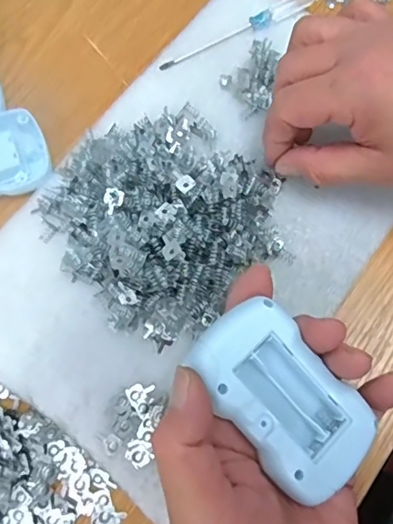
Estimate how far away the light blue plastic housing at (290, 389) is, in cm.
22.4
